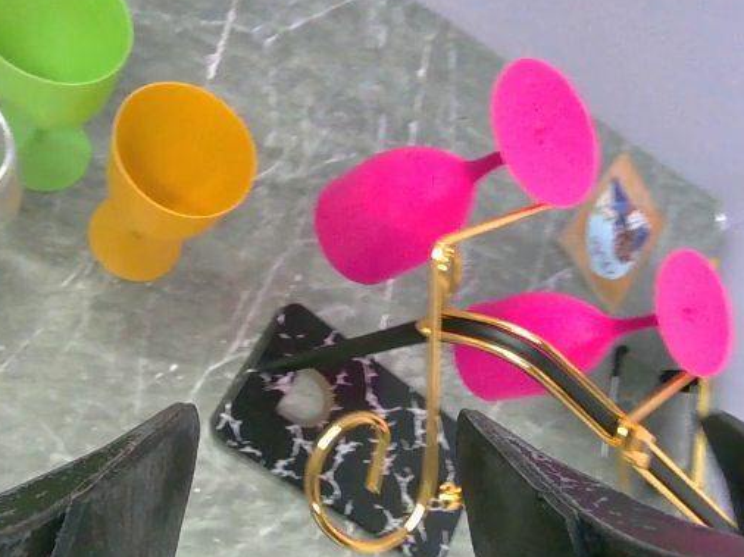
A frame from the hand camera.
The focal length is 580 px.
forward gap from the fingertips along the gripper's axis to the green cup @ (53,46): 12 inches
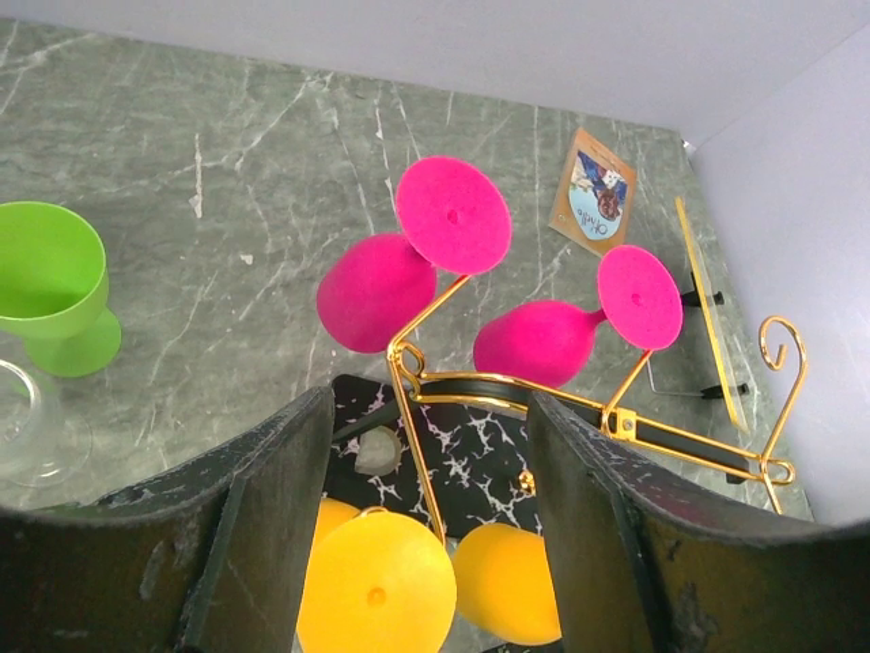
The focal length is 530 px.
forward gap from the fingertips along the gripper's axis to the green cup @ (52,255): 8 inches
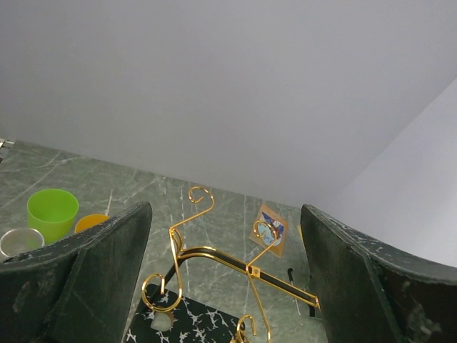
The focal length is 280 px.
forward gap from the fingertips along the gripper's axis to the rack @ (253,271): 4 inches
